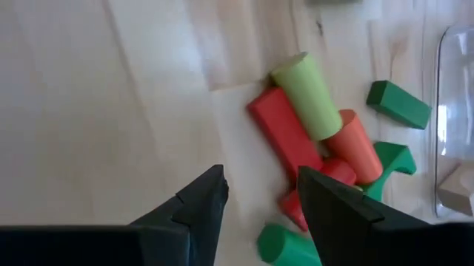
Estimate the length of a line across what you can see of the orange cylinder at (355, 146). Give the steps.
Real size: about 3.0 cm
Endpoints: (335, 157), (369, 139)
Size in the image = sqrt((369 - 335)^2 + (157 - 139)^2) = 38 px
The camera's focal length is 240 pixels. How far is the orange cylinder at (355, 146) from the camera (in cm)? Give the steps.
Depth = focal length * real size / size in the image = 240 * 3.0 / 38 = 18.9 cm
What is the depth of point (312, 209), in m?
0.089
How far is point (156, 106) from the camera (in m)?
0.151
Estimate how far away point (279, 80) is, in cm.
16.7
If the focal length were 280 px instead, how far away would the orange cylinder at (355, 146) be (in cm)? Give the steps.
Depth = focal length * real size / size in the image = 280 * 3.0 / 38 = 22.1 cm
